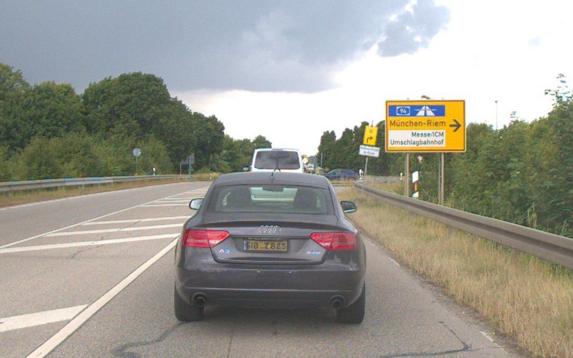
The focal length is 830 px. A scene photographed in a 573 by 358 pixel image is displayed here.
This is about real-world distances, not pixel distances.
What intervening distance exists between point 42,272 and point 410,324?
5.67 meters

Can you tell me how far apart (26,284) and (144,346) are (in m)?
3.90

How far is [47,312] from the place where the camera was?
8.29 m

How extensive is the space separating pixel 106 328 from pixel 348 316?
2.22 meters

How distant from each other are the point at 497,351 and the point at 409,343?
2.35 ft

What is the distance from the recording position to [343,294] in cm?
699

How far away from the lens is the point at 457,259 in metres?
11.1

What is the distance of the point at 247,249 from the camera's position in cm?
711

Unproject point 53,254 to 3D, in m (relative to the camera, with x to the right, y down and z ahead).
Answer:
(-3.77, 1.17, 13.37)

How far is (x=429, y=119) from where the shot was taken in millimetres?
24748

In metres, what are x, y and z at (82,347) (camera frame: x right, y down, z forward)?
(-1.69, 1.33, 6.88)

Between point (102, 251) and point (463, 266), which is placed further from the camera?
point (102, 251)

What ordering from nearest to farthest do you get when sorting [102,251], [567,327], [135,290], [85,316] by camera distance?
[567,327], [85,316], [135,290], [102,251]

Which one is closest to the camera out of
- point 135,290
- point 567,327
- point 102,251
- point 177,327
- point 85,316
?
point 567,327

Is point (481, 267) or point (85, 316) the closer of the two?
point (85, 316)

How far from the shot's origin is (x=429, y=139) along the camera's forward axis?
24.7 metres

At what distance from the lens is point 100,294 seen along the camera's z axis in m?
9.43

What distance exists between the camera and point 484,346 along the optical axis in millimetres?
6991

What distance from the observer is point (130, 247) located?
14794mm

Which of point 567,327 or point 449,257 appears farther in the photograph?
point 449,257

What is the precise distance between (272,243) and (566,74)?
409 inches

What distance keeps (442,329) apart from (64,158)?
1697 inches

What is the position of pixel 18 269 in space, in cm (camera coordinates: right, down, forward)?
(-372, 120, 1151)
